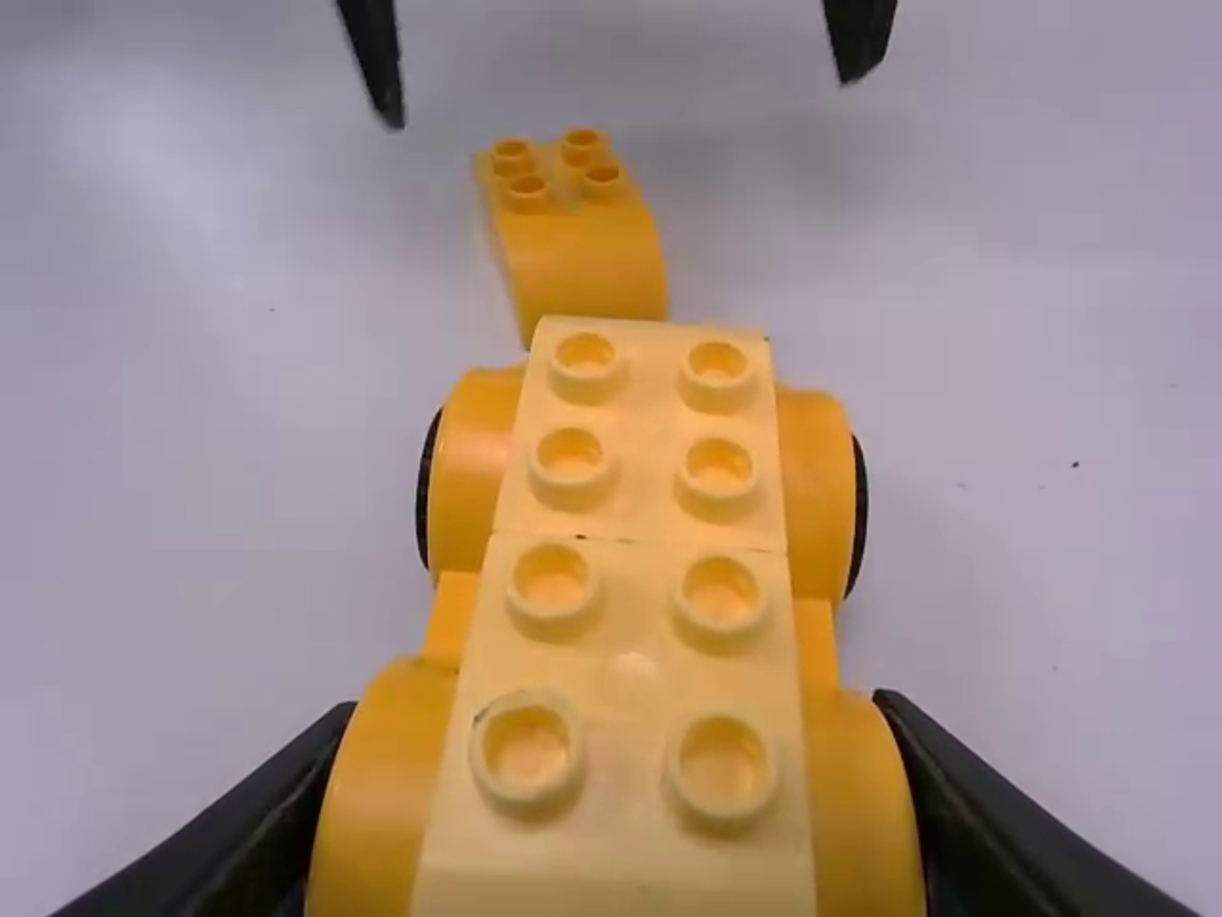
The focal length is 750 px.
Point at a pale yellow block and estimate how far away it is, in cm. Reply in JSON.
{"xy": [592, 667], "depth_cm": 6.9}
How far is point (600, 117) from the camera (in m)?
0.215
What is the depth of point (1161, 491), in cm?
12.8
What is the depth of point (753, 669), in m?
0.070
